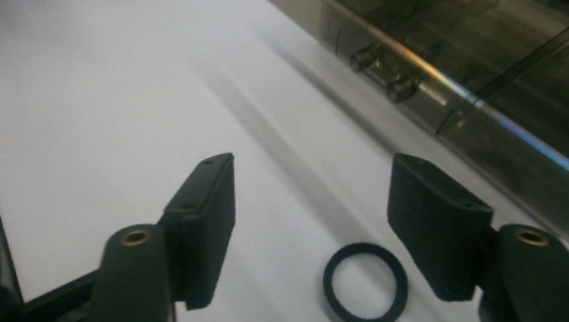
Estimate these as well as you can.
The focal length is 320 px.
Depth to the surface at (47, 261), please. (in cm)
17.2 centimetres

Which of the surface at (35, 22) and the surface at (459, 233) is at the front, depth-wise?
The surface at (459, 233)

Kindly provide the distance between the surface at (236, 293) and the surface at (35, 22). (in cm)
31.5 centimetres

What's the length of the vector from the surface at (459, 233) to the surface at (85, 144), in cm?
23.1 centimetres

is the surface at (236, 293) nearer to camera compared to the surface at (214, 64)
Yep

